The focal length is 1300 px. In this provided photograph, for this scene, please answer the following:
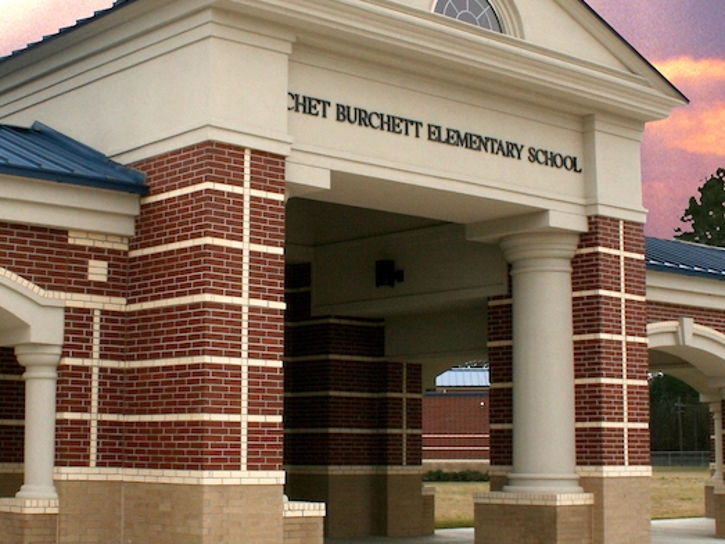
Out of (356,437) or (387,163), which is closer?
(387,163)

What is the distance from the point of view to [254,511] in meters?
14.7

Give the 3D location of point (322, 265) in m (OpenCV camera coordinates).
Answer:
(-0.76, -0.12, 24.15)

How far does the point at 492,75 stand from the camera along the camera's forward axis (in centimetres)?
1806

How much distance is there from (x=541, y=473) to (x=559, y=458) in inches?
13.5

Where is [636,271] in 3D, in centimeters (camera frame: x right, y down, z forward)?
(420, -1, 2032)

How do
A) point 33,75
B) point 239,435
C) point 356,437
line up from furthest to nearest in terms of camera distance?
1. point 356,437
2. point 33,75
3. point 239,435

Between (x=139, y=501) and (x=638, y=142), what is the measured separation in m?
10.0

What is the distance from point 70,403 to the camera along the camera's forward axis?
15.2m

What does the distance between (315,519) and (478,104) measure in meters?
6.41

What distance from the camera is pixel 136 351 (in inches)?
615

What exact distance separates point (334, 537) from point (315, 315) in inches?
159

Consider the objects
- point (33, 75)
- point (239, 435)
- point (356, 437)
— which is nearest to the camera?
point (239, 435)

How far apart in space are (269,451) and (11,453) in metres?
5.44

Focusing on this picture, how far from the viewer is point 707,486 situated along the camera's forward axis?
1070 inches

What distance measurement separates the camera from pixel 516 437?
63.9 ft

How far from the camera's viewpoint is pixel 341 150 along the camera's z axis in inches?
652

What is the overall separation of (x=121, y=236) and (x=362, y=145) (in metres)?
3.34

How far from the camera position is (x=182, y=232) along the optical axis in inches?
599

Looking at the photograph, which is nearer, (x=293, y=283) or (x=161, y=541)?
(x=161, y=541)

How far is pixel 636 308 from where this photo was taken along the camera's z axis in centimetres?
2028

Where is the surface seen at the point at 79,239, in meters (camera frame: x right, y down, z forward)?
(-3.41, -0.39, 15.48)

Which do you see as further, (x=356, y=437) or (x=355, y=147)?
(x=356, y=437)
